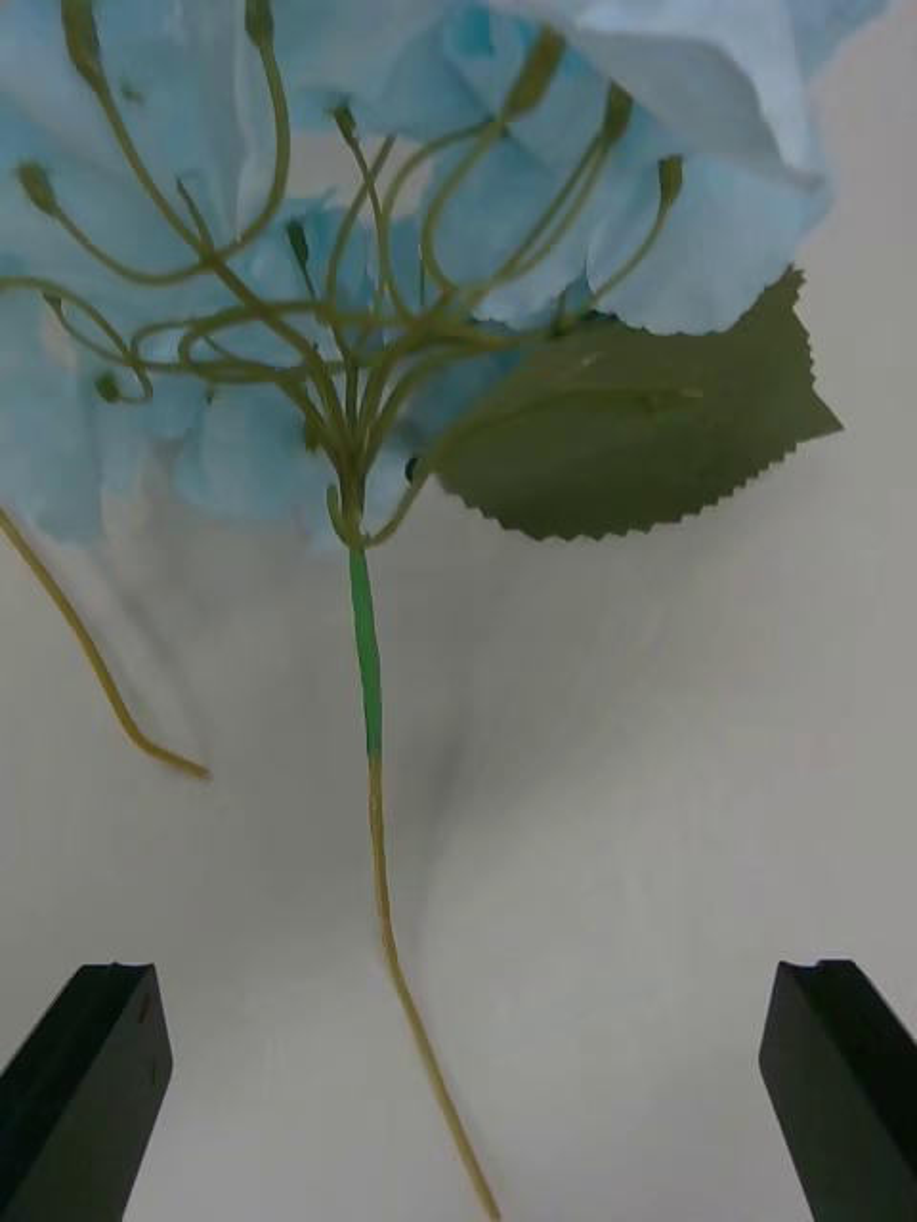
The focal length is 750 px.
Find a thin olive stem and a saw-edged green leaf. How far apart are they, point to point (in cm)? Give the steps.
Thin olive stem: pixel (371, 764), depth ≈ 19.3 cm
Saw-edged green leaf: pixel (631, 430), depth ≈ 18.9 cm
Difference across the image ≈ 10.7 cm
Depth difference = 19.3 - 18.9 = 0.4 cm
Distance = √(difference across the image² + depth difference²) = √(10.7² + 0.4²) = 10.7 cm
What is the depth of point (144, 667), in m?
0.20
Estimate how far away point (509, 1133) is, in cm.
19.0
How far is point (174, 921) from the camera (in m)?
0.20
